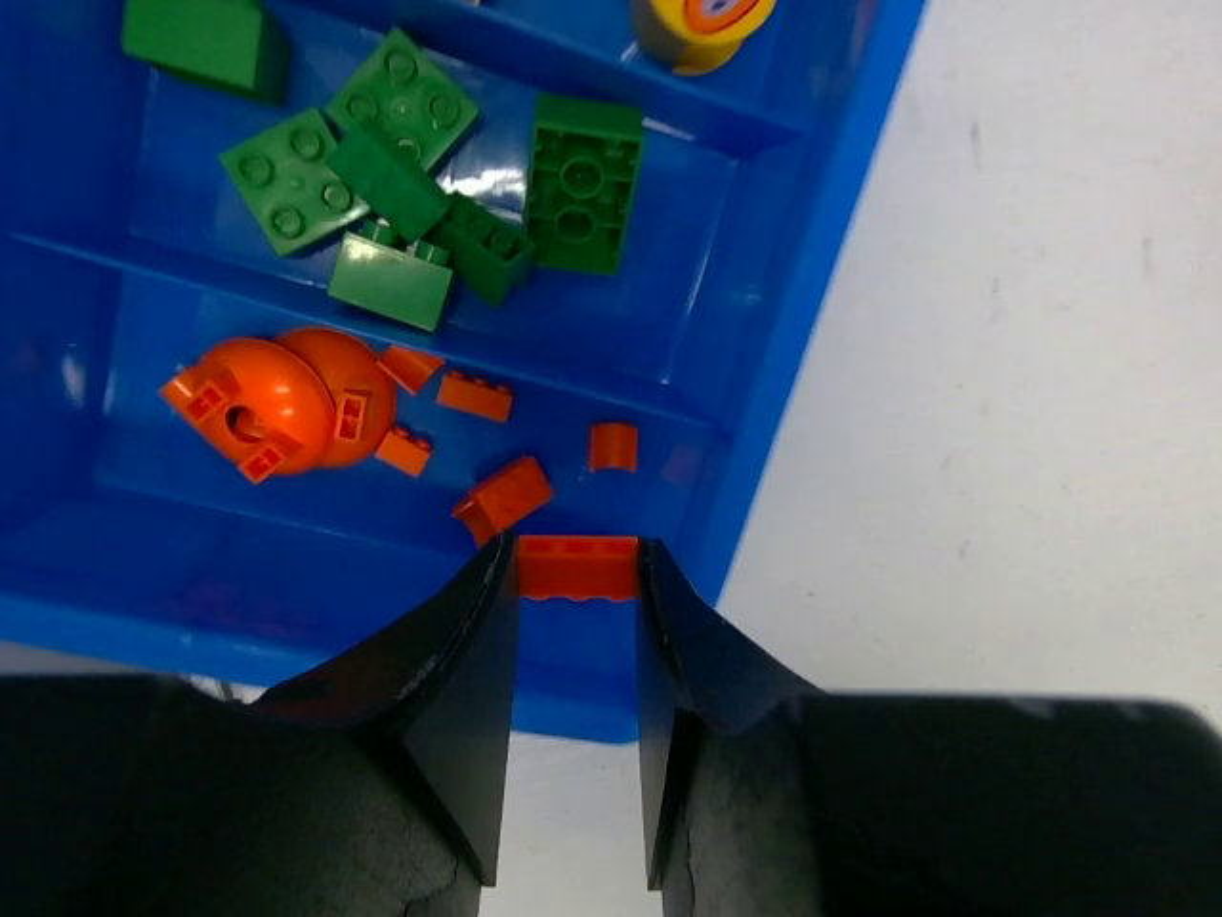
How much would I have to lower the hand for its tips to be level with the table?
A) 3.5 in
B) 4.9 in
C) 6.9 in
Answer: B
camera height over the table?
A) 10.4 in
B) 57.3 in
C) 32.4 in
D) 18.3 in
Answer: A
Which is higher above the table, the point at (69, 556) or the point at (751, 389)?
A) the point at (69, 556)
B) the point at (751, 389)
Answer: B
